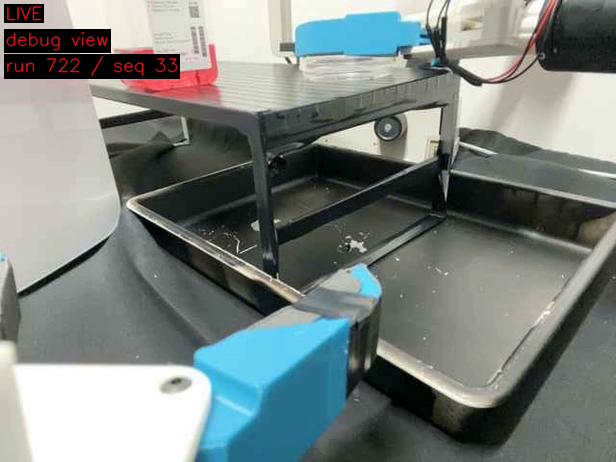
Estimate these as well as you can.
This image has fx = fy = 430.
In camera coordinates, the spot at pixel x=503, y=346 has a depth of 29.6 centimeters.
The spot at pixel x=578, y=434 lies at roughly 23.3 centimeters from the camera.
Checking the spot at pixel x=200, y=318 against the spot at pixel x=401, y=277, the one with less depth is the spot at pixel x=200, y=318.
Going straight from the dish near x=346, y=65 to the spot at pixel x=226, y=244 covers 20.6 centimeters.
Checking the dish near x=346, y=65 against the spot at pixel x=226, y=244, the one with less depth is the dish near x=346, y=65.
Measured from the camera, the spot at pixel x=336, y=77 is 37.5 centimeters away.
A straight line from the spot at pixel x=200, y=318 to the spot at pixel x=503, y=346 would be 21.1 centimeters long.
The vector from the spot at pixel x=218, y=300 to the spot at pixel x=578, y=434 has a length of 25.3 centimeters.
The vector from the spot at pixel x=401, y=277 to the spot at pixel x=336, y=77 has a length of 18.3 centimeters.
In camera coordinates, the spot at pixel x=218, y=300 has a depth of 35.2 centimeters.
